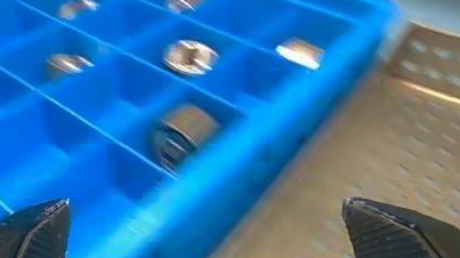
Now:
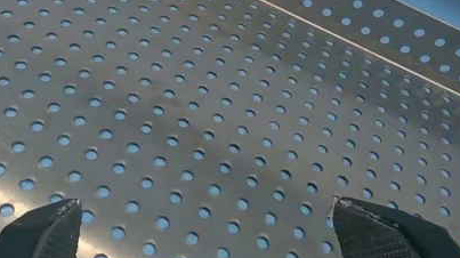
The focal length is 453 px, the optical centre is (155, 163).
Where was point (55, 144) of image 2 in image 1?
out of view
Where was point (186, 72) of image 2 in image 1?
out of view
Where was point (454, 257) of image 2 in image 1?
on the gripper
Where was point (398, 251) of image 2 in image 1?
on the gripper
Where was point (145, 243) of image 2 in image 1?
out of view
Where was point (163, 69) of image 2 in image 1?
out of view
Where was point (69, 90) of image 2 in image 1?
out of view
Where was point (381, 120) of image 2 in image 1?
out of view
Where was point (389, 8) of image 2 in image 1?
out of view
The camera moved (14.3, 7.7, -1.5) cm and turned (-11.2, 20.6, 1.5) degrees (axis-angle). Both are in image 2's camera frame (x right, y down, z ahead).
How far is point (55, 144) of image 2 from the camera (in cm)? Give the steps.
Match in image 1: out of view, so can't triangulate
Depth ≈ 23.5 cm
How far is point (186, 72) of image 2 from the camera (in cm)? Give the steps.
Match in image 1: out of view, so can't triangulate
Depth ≈ 29.3 cm
